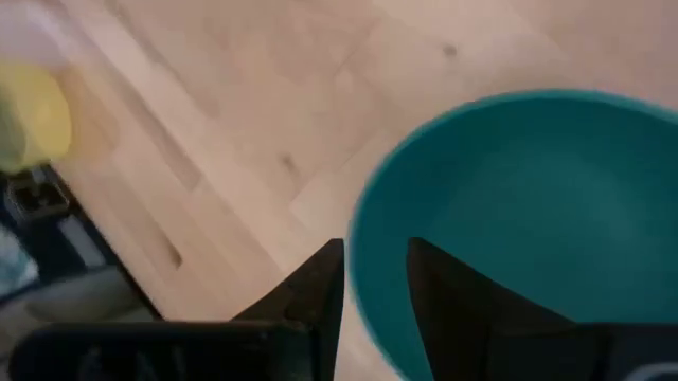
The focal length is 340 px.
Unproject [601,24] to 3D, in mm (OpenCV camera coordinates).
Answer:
(116, -75, 151)

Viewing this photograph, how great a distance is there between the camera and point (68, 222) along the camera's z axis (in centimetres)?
39.6

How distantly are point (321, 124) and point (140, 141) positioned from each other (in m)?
0.203

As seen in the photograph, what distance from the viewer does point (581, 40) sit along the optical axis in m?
0.156

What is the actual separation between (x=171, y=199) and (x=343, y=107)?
203 mm

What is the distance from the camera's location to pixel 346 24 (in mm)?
206

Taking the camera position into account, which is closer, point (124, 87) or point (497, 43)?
point (497, 43)

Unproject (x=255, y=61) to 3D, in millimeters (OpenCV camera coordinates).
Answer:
(-60, -93, 244)

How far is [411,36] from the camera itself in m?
0.190

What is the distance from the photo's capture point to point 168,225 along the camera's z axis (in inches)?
13.18

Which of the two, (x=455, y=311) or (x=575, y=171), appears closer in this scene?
(x=455, y=311)

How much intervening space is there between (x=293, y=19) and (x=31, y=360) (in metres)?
0.227

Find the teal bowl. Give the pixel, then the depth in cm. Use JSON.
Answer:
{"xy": [530, 213], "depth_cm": 17.8}

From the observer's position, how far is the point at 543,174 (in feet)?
0.560

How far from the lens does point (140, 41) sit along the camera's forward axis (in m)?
0.297

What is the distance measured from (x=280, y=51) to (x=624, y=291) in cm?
23.9

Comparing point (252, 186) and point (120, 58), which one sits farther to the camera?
point (120, 58)

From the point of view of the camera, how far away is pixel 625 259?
0.164 metres
